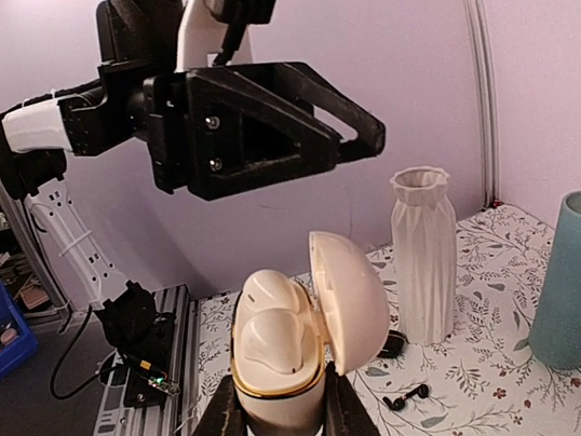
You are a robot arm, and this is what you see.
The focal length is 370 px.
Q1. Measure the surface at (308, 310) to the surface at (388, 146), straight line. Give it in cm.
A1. Close to 67.4 centimetres.

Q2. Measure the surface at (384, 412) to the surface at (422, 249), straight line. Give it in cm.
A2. Close to 20.5 centimetres.

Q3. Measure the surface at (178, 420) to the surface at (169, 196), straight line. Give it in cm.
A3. Close to 40.2 centimetres.

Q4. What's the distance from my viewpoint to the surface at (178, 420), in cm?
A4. About 44.6 centimetres from the camera.

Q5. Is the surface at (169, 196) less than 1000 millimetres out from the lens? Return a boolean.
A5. True

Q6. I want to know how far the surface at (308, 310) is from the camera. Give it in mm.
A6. That's 89 millimetres.

